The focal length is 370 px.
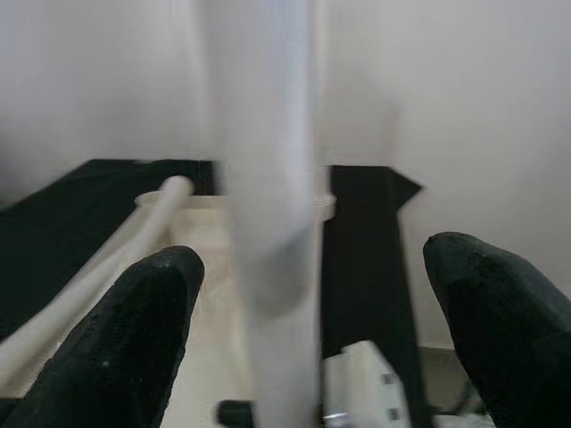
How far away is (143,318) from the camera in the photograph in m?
0.07

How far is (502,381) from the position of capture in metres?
0.07

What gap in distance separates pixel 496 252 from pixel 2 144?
1.18m

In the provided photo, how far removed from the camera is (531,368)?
2.42 inches

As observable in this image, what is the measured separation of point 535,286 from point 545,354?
1.3cm

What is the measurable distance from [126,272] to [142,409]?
3.1 centimetres

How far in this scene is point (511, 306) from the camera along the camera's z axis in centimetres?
6.7

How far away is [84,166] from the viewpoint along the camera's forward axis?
0.89 m

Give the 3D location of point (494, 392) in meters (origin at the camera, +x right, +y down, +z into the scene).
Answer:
(0.041, 0.035, 0.070)

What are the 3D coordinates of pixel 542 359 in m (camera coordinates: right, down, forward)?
(0.043, 0.024, 0.060)

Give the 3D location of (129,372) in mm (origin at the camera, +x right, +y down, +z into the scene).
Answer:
(-27, 27, 61)

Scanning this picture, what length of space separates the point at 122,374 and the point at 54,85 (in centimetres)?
101.5

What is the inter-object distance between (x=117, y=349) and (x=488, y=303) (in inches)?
2.76

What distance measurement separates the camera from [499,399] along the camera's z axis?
0.07m

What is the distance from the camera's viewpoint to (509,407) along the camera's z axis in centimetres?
6.6

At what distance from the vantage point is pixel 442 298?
0.292ft

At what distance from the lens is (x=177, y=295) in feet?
0.27
